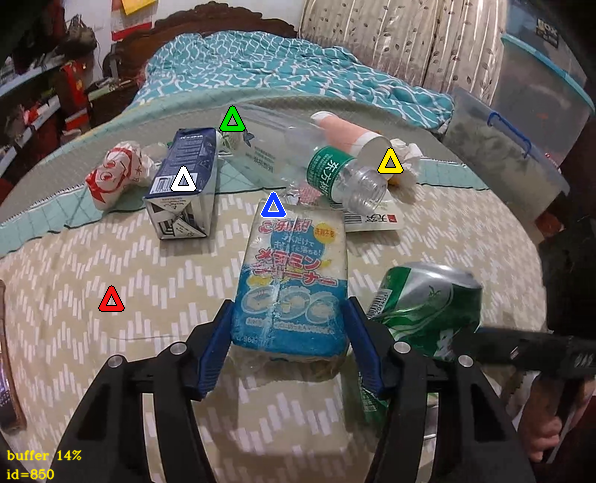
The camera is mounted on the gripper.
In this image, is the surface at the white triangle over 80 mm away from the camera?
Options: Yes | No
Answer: Yes
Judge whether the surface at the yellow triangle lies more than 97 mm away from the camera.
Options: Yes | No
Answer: Yes
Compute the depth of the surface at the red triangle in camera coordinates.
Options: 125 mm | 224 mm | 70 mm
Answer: 125 mm
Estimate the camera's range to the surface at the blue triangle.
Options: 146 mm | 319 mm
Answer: 146 mm
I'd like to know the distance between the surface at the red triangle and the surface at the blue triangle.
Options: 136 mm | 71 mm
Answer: 136 mm
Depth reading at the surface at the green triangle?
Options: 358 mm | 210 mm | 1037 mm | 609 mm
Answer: 210 mm
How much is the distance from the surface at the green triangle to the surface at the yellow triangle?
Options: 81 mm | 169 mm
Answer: 169 mm
